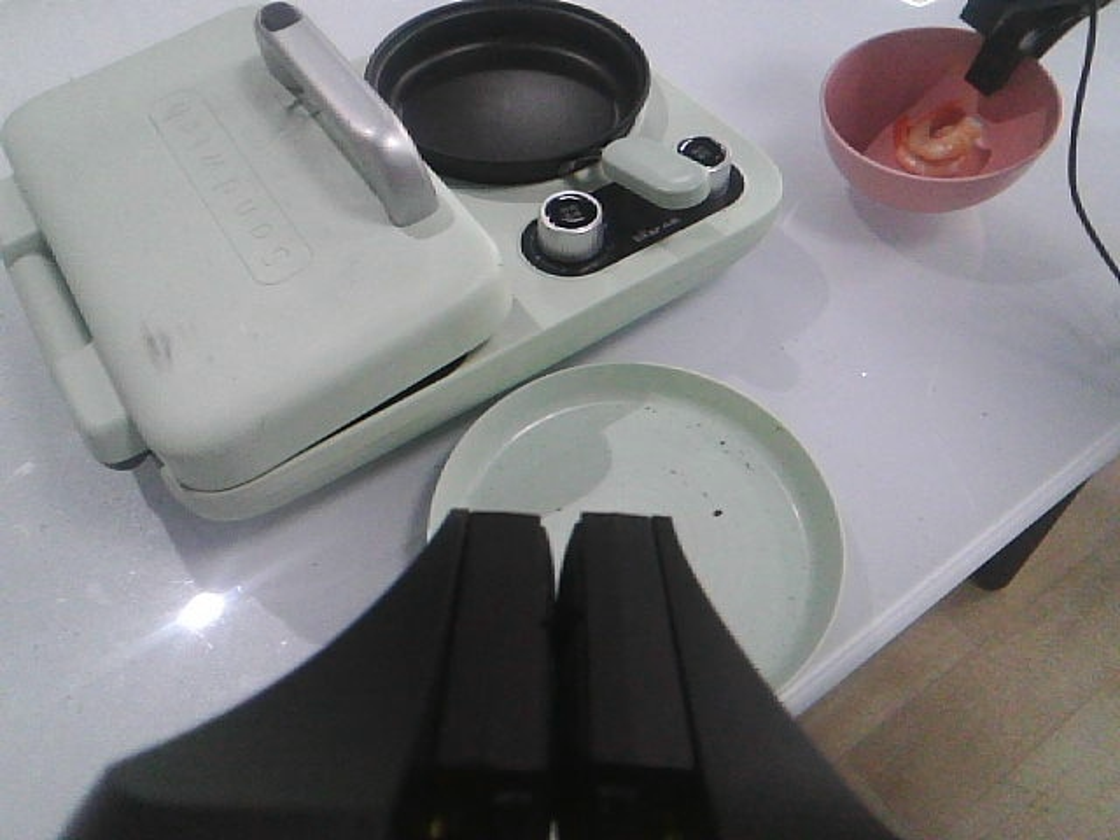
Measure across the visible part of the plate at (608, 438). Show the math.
Real size: about 17.9 cm
Edges: (483, 415), (841, 579)
Size in pixels = sqrt((841 - 483)^2 + (579 - 415)^2) = 394 px
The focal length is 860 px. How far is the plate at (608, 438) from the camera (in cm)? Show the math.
Depth = focal length * real size / size in pixels = 860 * 17.9 / 394 = 39.1 cm
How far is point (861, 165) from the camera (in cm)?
48.7
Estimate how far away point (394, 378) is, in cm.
36.1
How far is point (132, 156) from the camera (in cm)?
40.8
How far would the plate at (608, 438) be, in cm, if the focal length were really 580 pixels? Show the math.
Depth = focal length * real size / size in pixels = 580 * 17.9 / 394 = 26.4 cm
